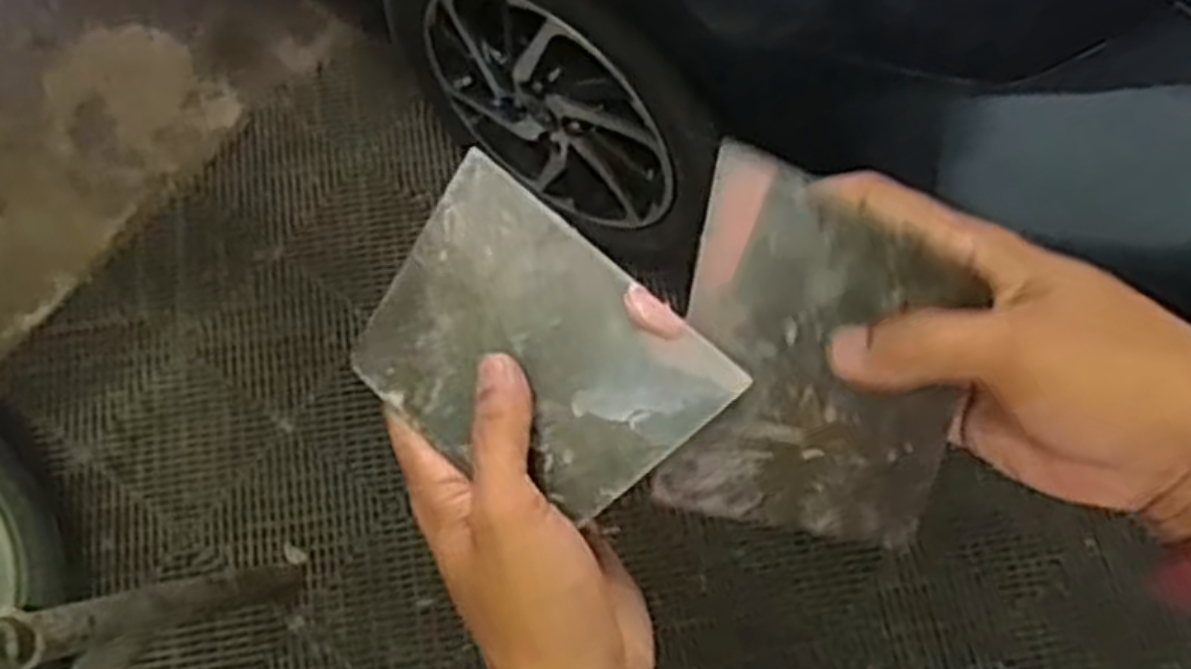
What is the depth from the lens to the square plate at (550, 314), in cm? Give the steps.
Opposite edges: (444, 189), (718, 415)
Physical size across the view ≈ 13.7 cm
Size in the image = √((718 − 444)² + (415 − 189)²) = 355 px
Focal length ≈ 1070 px
Depth = focal length × physical size ÷ size in the image = 1070 × 13.7 ÷ 355 = 41.3 cm
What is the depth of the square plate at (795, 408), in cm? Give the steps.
Opposite edges: (800, 170), (728, 519)
Physical size across the view ≈ 12.8 cm
Size in the image = √((800 − 728)² + (519 − 170)²) = 356 px
Depth = focal length × physical size ÷ size in the image = 1070 × 12.8 ÷ 356 = 38.5 cm
